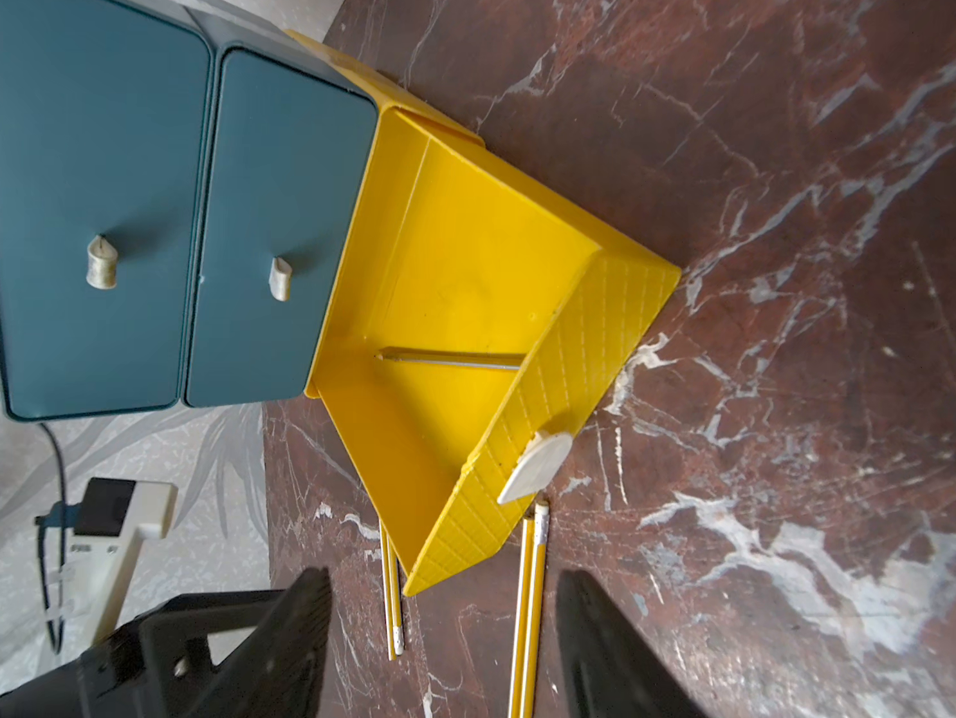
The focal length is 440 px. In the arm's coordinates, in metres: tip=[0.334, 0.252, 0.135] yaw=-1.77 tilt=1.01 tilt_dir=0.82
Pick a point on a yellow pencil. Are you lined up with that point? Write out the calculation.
Yellow pencil: pixel (543, 508)
Going straight down, the gripper lands at: (708, 476)
Error right in the picture ≈ -0.079 m
Error up in the picture ≈ -0.034 m
Picture right, in the arm's axes = (cos(yaw), sin(yaw)) = (cos(-1.77), sin(-1.77)) = (-0.198, -0.980)
Picture up, in the arm's axes = (-sin(yaw), cos(yaw)) = (0.980, -0.198)
Move = error right × picture right + error up × picture up = -0.079 × (-0.198, -0.980) + (-0.034) × (0.980, -0.198) = (-0.018, 0.084) m
New position = tip + move = (0.334, 0.252) + (-0.018, 0.084) = (0.316, 0.336) m
Distance to move = √((-0.018)² + 0.084²) = 0.086 m
Lined up (within 0.02 m)? 0.086 ≥ 0.02, so no
